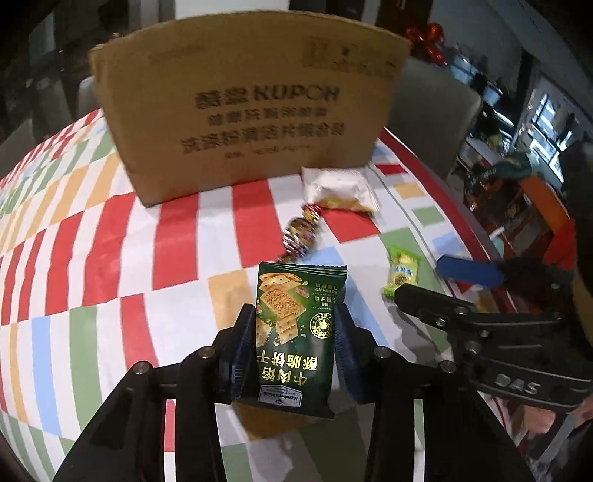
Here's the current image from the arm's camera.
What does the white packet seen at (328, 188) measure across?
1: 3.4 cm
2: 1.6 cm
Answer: 1
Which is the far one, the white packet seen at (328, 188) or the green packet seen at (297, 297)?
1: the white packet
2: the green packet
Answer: 1
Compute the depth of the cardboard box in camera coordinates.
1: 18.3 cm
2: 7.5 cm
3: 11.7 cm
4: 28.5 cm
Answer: 3
